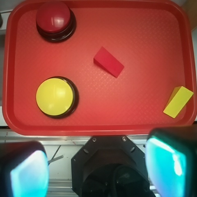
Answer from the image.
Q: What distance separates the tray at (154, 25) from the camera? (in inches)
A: About 12 inches from the camera.
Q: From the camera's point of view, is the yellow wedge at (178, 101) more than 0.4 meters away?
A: no
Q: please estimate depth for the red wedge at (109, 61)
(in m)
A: 0.27 meters or so.
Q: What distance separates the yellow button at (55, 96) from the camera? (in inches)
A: 10 inches from the camera.
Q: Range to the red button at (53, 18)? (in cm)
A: I'd say 26 centimeters.
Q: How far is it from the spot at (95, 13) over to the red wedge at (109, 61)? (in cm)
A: Estimated: 12 centimeters.
